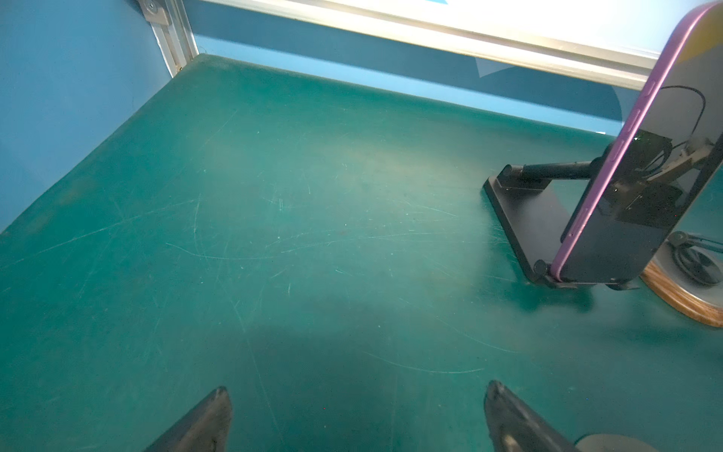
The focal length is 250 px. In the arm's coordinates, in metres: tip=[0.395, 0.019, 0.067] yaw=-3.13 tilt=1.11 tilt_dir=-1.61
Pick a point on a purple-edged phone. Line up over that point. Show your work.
Purple-edged phone: pixel (621, 229)
Spot straight below the gripper: (341, 416)
Offset right in the image ~ 0.172 m
Offset up in the image ~ 0.091 m
Image right, in the arm's axes = (cos(yaw), sin(yaw)) = (cos(-3.13), sin(-3.13)) = (-1.000, -0.012)
Image up, in the arm's axes = (-sin(yaw), cos(yaw)) = (0.012, -1.000)
Move = offset right * image right + offset up * image up = 0.172 * (-1.000, -0.012) + 0.091 * (0.012, -1.000) = (-0.171, -0.093) m
Goal = tip + move = (0.395, 0.019) + (-0.171, -0.093) = (0.224, -0.074) m
Distance to move = sqrt((-0.171)**2 + (-0.093)**2) = 0.195 m
Lined up before moving (within 0.02 m)? 0.195 >= 0.02, so no
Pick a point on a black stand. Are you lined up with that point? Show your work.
Black stand: pixel (533, 217)
Spot straight below the gripper: (341, 416)
Offset right in the image ~ 0.174 m
Offset up in the image ~ 0.148 m
Image right, in the arm's axes = (cos(yaw), sin(yaw)) = (cos(-3.13), sin(-3.13)) = (-1.000, -0.012)
Image up, in the arm's axes = (-sin(yaw), cos(yaw)) = (0.012, -1.000)
Move = offset right * image right + offset up * image up = 0.174 * (-1.000, -0.012) + 0.148 * (0.012, -1.000) = (-0.172, -0.150) m
Goal = tip + move = (0.395, 0.019) + (-0.172, -0.150) = (0.223, -0.131) m
Distance to move = sqrt((-0.172)**2 + (-0.150)**2) = 0.228 m
Lined up (within 0.02 m)? 0.228 >= 0.02, so no
